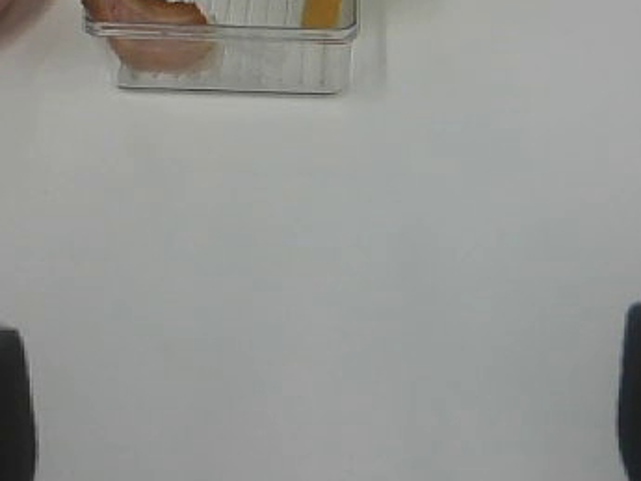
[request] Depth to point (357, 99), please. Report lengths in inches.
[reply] 18.5 inches
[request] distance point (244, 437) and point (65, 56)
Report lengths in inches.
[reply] 9.2 inches
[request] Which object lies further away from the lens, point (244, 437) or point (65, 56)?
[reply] Point (65, 56)
